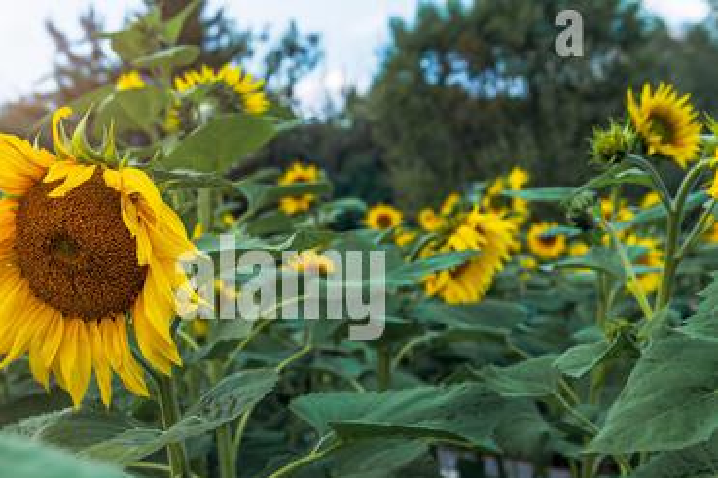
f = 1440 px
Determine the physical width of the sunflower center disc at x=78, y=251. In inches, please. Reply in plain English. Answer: Side to side, the width of the sunflower center disc at x=78, y=251 is about 4.8 inches.
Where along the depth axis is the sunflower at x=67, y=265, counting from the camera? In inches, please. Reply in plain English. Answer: From the lens, the sunflower at x=67, y=265 is about 45.8 inches away.
